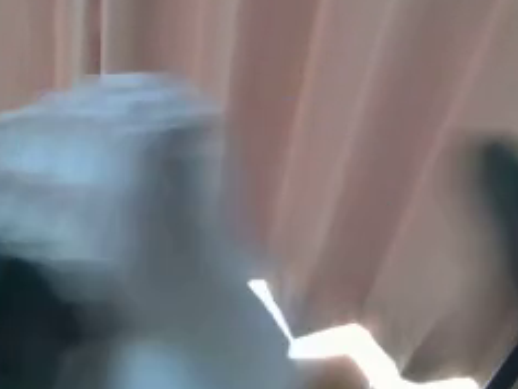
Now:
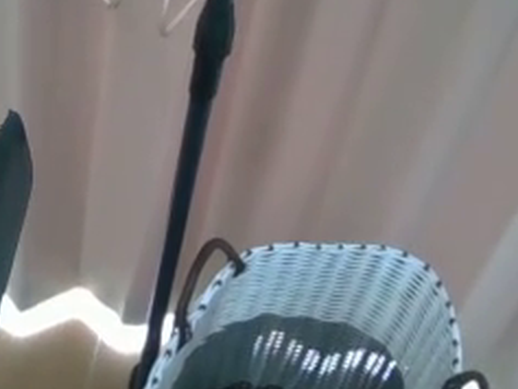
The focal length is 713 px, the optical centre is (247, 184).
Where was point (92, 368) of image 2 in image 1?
out of view
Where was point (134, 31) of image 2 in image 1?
[516, 55]
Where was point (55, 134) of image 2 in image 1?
[386, 154]
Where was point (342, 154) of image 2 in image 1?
out of view
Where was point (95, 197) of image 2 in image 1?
[408, 231]
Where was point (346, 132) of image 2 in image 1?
out of view
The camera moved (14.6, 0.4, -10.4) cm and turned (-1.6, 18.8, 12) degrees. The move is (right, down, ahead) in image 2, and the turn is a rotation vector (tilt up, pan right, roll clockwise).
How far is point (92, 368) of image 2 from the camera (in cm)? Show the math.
Same point in image 1: out of view, so can't triangulate
Depth ≈ 121.9 cm
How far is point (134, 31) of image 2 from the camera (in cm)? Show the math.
Same point in image 1: (516, 55)
Lens distortion: small
Corrected for the turn = (516, 55) rotated by (1.6, -18.8, -12) degrees = (240, 16)
Disparity in x = 240 - 134 = 106 px
Pixels from centre = 240 - 247 = -7 px
Depth = (focal length · move right - pixels from centre · move ahead) / disparity = (713 · 14.6 - (-7) · (-10.4)) / 106 = (10409.8 - 72.8) / 106 = 10337 / 106 = 97.5 cm
